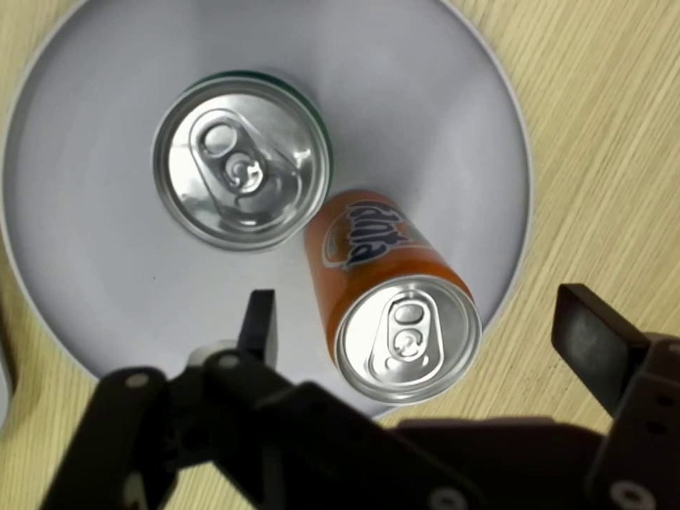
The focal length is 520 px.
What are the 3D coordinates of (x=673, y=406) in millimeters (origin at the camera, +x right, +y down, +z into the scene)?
(56, 26, 90)

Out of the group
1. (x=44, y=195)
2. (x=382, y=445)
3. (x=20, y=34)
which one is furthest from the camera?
(x=44, y=195)

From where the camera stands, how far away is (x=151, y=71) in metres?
0.237

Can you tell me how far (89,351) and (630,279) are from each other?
1.029 ft

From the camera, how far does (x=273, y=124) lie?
15.3 cm

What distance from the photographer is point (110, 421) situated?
0.298 ft

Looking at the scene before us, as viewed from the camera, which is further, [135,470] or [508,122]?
[508,122]

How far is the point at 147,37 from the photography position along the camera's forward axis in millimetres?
230

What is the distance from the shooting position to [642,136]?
279 mm

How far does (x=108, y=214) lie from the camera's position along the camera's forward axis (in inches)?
10.27

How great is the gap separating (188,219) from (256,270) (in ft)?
0.399

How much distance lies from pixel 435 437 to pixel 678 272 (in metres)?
0.291

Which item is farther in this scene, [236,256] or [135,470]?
[236,256]

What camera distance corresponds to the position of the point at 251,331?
0.129m

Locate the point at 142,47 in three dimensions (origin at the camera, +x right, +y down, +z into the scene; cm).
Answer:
(-9.0, -9.5, 23.2)

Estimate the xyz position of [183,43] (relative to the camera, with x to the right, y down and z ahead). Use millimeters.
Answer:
(-72, -97, 234)

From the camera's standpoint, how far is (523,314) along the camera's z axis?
31.5 centimetres

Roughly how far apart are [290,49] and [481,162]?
4.39 inches

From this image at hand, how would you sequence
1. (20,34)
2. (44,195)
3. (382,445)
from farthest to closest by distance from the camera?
(44,195) > (20,34) > (382,445)

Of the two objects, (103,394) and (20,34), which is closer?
(103,394)

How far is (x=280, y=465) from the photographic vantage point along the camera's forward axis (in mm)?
94

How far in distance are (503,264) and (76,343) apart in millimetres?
238

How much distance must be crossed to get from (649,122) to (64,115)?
0.294 meters
